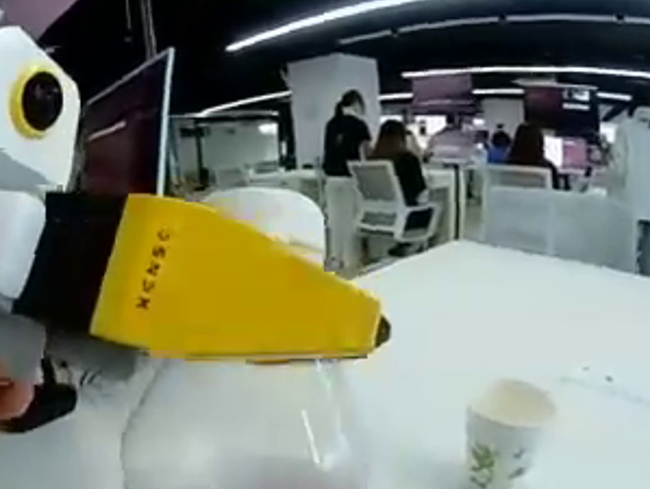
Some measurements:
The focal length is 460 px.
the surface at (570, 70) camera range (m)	4.488
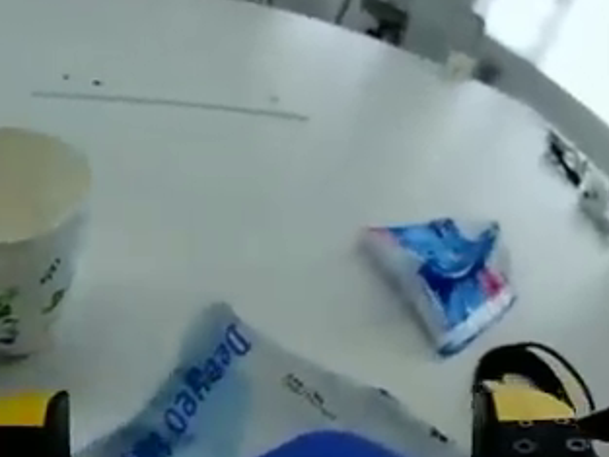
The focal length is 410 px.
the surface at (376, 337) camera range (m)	0.247
